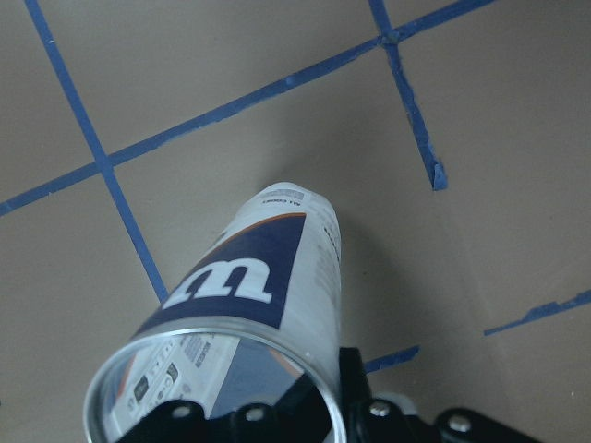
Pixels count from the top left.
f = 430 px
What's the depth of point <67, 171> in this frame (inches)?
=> 13.9 in
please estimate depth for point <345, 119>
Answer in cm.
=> 32.4 cm
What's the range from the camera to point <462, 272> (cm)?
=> 33.7 cm
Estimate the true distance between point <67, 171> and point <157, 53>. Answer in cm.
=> 12.2 cm
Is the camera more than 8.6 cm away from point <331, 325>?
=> yes
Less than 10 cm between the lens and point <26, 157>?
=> no
